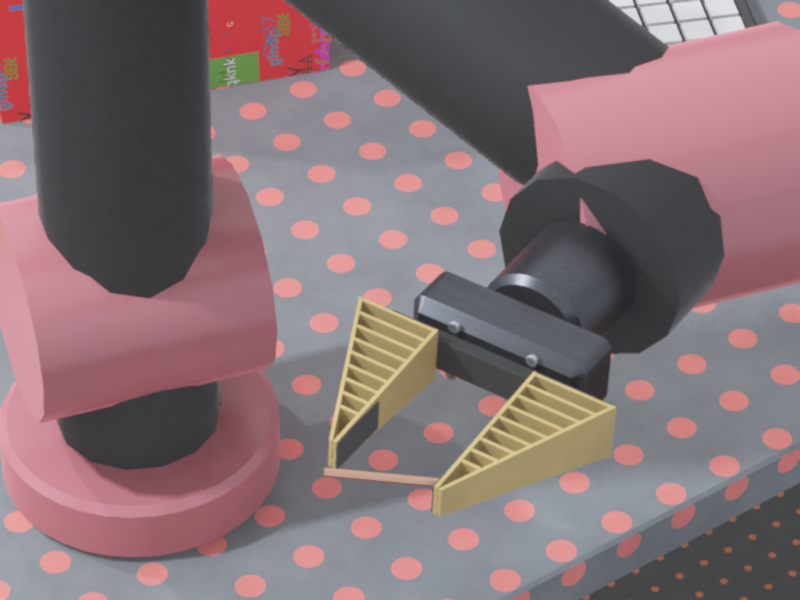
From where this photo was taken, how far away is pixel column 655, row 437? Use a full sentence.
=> Looking through the camera, pixel column 655, row 437 is about 175 centimeters away.
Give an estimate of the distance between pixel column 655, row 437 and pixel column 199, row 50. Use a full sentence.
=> The real-world distance between pixel column 655, row 437 and pixel column 199, row 50 is approximately 36 centimeters.
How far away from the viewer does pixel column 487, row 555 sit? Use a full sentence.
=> From the lens, pixel column 487, row 555 is about 169 centimeters away.
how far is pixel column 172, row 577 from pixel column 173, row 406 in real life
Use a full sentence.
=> Pixel column 173, row 406 and pixel column 172, row 577 are 8 centimeters apart.
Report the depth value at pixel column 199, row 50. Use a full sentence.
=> Pixel column 199, row 50 appears at a camera distance of 153 centimeters.
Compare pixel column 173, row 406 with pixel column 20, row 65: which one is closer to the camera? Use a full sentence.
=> Weighing pixel column 173, row 406 against pixel column 20, row 65 for camera distance, the nearer is pixel column 173, row 406.
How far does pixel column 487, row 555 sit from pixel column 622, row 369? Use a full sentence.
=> The estimated distance from pixel column 487, row 555 to pixel column 622, row 369 is 15 centimeters.
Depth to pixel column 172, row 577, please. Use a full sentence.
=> The distance from the camera to pixel column 172, row 577 is 168 centimeters.
